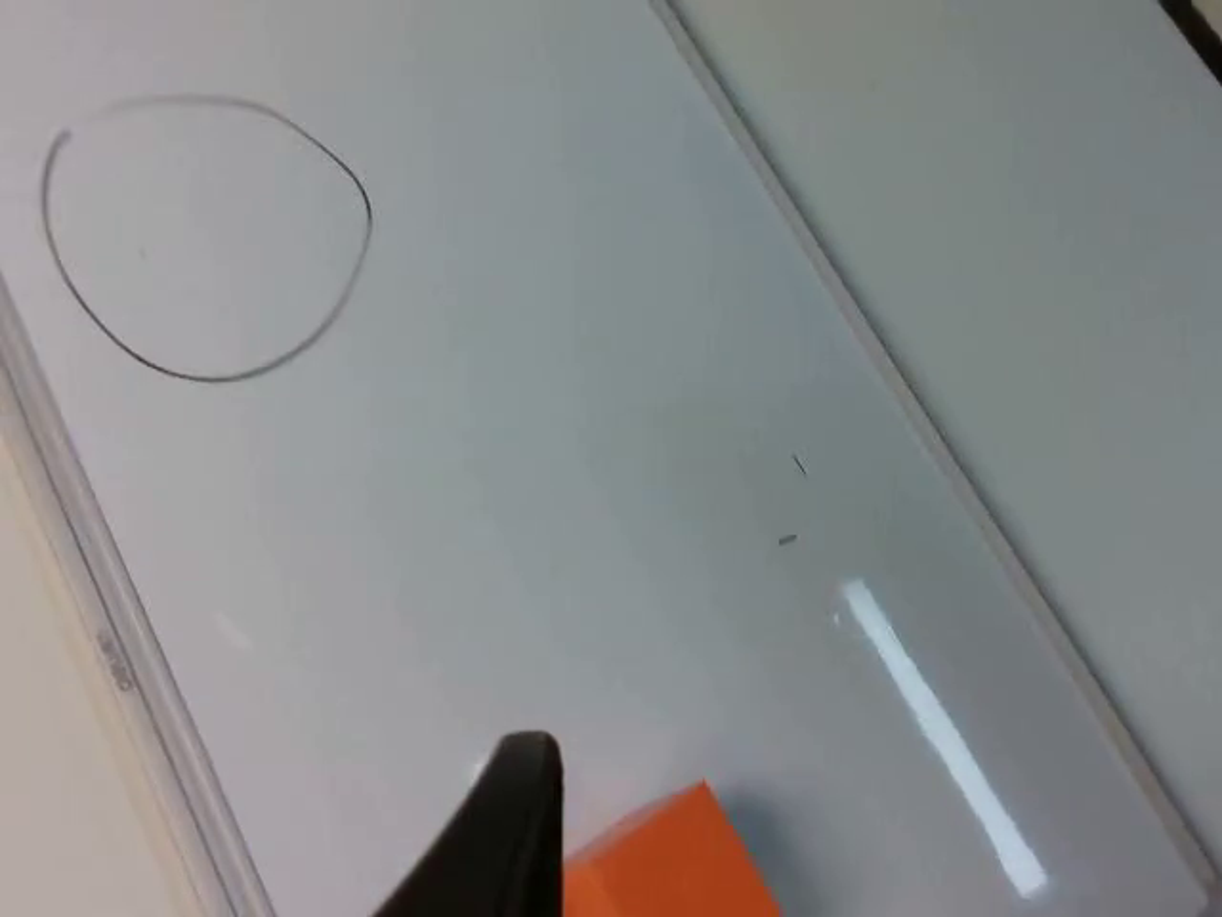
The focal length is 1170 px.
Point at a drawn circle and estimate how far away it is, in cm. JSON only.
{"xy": [210, 234], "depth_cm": 46.2}
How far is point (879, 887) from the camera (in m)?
0.452
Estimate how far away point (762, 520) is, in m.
0.510
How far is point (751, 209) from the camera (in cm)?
60.2
